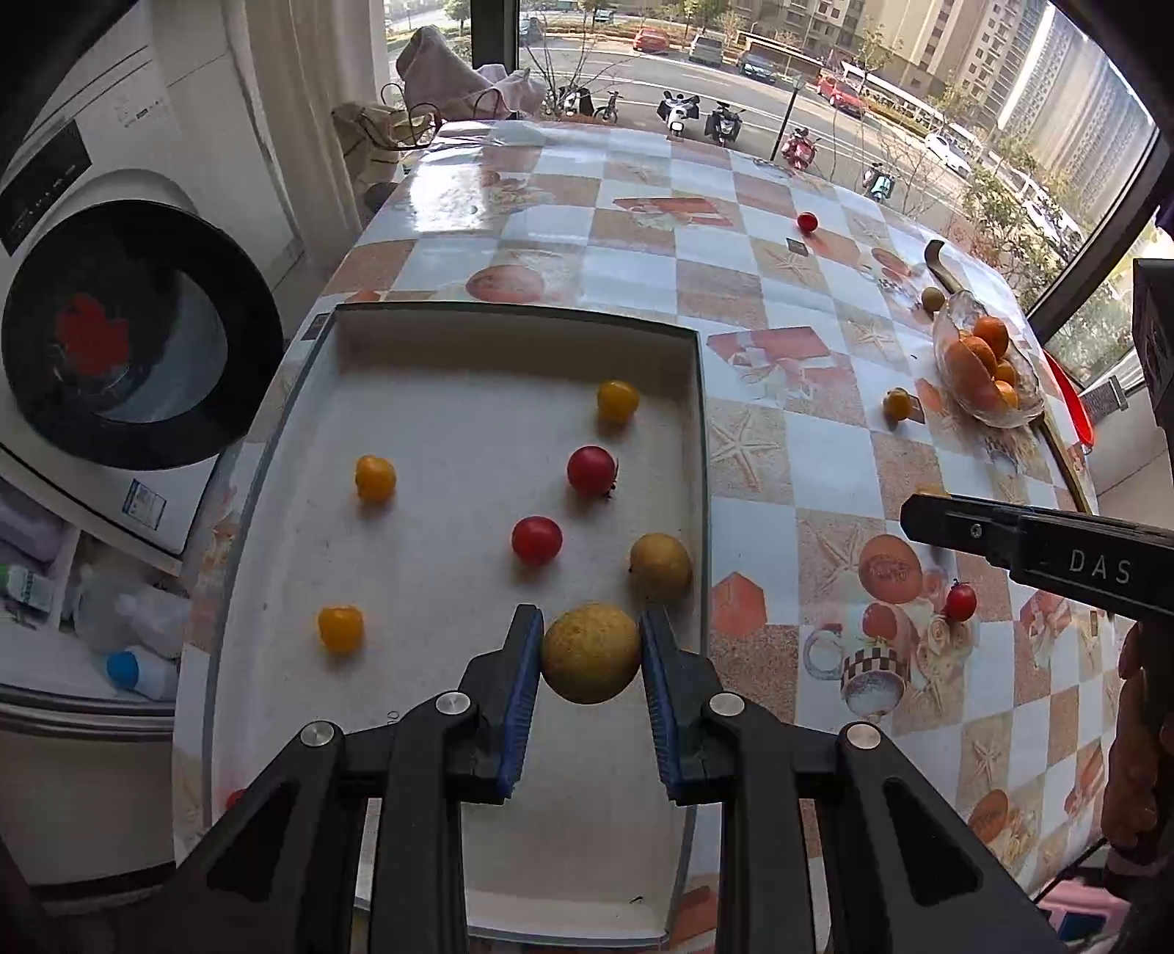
Input: gripper aperture needed for the red tomato at <536, 541>? Answer in a sentence.
Output: To grasp the red tomato at <536, 541>, the gripper must open about 0.02 m.
Input: Given the red tomato at <536, 541> and the white tray at <478, 398>, return the one farther from the camera. Answer in a sentence.
Output: Between the red tomato at <536, 541> and the white tray at <478, 398>, the more distant from the lens is the white tray.
